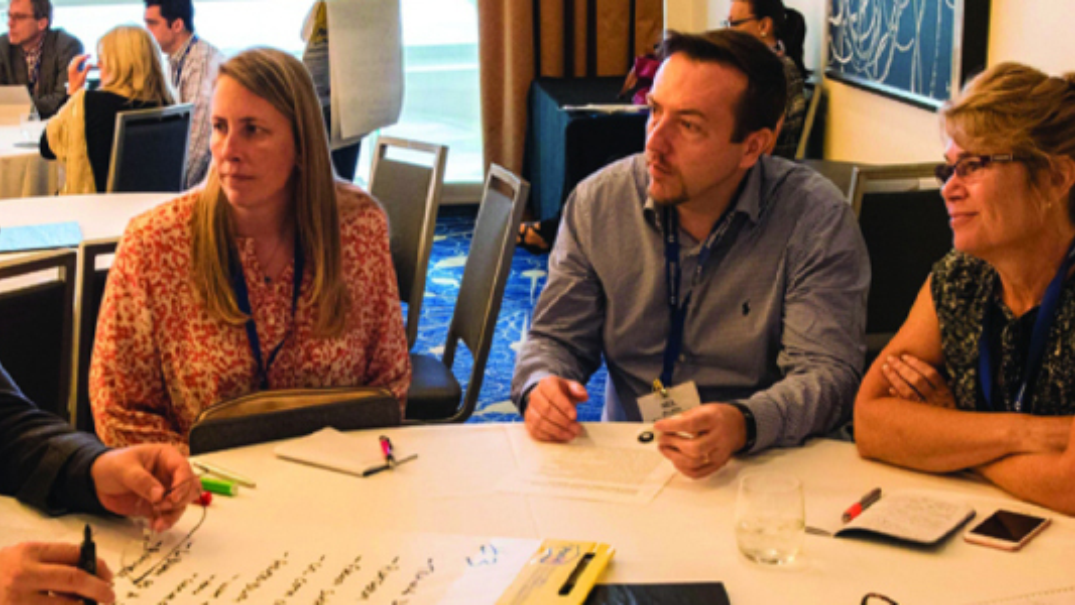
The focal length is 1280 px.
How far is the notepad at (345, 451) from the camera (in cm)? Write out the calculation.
Opposite edges: (279, 444), (411, 462)
Real size ≈ 18.8 cm
Size in the image = √((411 - 279)² + (462 - 444)²) = 133 px
Distance = focal length × real size / size in the image = 1280 × 18.8 / 133 = 180.9 cm
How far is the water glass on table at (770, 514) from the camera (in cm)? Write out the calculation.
Opposite edges: (770, 472), (770, 566)
Real size ≈ 10.8 cm
Size in the image = 566 - 472 = 94 px
Distance = focal length × real size / size in the image = 1280 × 10.8 / 94 = 147.1 cm
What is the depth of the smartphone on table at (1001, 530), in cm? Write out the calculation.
Opposite edges: (962, 536), (1050, 521)
Real size ≈ 10.7 cm
Size in the image = √((1050 - 962)² + (536 - 521)²) = 89 px
Distance = focal length × real size / size in the image = 1280 × 10.7 / 89 = 153.9 cm
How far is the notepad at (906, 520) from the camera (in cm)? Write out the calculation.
Opposite edges: (846, 509), (966, 525)
Real size ≈ 14.6 cm
Size in the image = √((966 - 846)² + (525 - 509)²) = 121 px
Distance = focal length × real size / size in the image = 1280 × 14.6 / 121 = 154.4 cm
